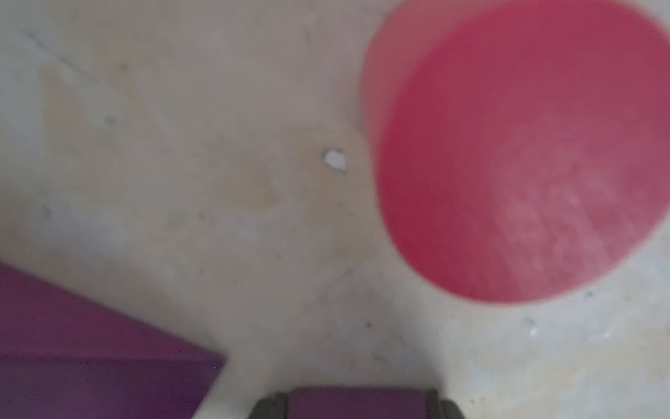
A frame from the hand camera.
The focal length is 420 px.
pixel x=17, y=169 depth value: 0.069 m
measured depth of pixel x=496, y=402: 0.097 m
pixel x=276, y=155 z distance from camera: 0.068 m
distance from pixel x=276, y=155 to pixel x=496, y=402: 0.073 m
